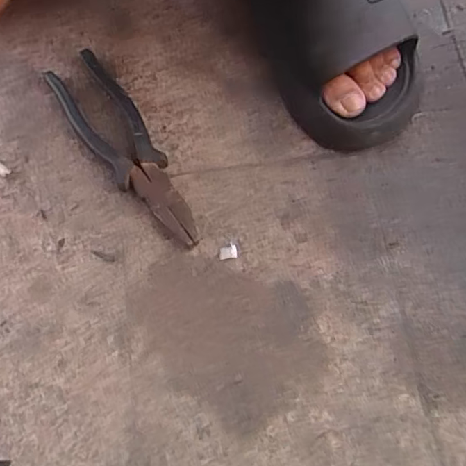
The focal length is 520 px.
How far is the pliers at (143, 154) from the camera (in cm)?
42.7
